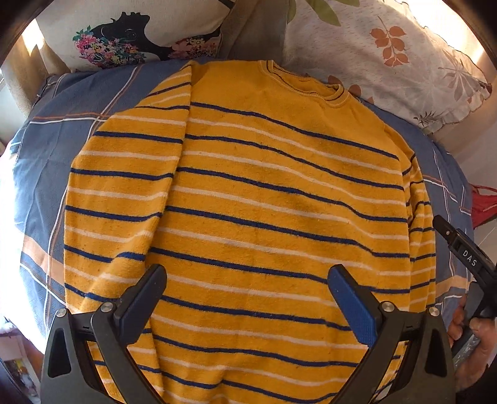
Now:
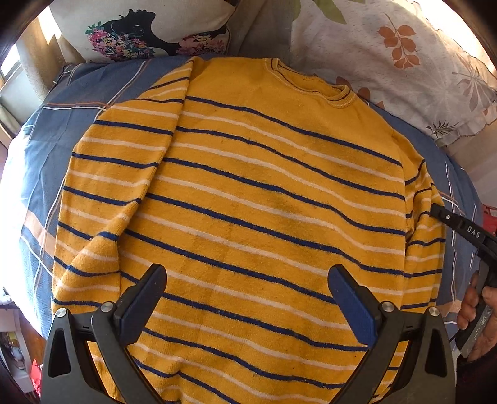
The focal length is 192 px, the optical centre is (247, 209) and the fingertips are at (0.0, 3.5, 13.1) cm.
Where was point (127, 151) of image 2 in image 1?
[136, 163]
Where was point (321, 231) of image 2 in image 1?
[337, 226]
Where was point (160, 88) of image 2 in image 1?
[161, 94]
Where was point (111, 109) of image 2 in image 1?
[112, 119]
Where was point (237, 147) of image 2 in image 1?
[251, 152]
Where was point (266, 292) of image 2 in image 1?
[296, 288]
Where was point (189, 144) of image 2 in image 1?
[201, 151]
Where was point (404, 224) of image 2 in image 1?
[405, 212]
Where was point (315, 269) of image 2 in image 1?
[336, 261]
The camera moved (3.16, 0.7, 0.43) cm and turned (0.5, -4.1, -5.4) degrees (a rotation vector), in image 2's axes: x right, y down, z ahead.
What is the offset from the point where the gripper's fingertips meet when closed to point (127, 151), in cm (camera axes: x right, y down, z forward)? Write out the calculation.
Same point in image 1: (136, 163)
Lens distortion: too large to triangulate
Depth ≈ 16.0 cm
Right of the camera ≈ -12.2 cm
Down from the camera ≈ -5.8 cm
From the fingertips = (right, down, depth) - fingertips = (-12.2, -5.8, 16.0) - (0.0, 3.5, 13.1) = (-12.2, -9.3, 2.9) cm
If I closed now, would that point be between the fingertips? no
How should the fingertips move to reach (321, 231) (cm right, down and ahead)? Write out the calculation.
Same point in image 1: (337, 226)
Lens distortion: too large to triangulate
Depth ≈ 15.5 cm
Right of the camera ≈ 6.3 cm
Down from the camera ≈ 2.0 cm
From the fingertips = (right, down, depth) - fingertips = (6.3, 2.0, 15.5) - (0.0, 3.5, 13.1) = (6.3, -1.5, 2.4) cm
If I closed now, would that point be between the fingertips? no
